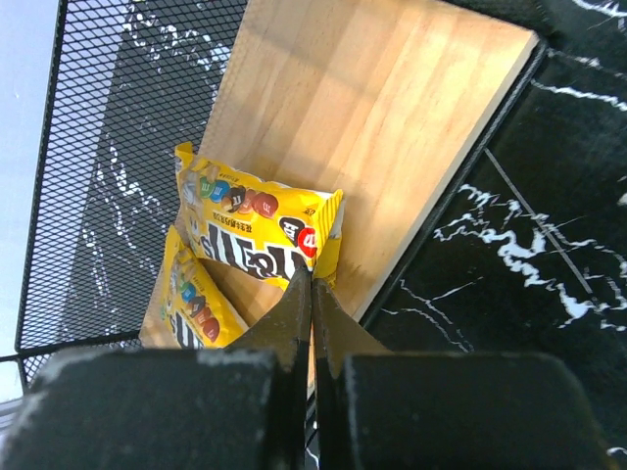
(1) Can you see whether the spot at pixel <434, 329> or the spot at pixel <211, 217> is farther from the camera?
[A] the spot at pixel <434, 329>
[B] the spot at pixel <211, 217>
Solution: [B]
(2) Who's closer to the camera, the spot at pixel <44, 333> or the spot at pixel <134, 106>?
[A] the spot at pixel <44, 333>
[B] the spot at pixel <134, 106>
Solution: [B]
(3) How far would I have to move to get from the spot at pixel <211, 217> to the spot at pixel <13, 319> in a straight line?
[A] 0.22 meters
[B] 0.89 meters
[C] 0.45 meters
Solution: [C]
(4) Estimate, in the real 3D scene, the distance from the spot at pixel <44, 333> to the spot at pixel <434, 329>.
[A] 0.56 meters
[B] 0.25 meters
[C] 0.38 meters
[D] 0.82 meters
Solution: [A]
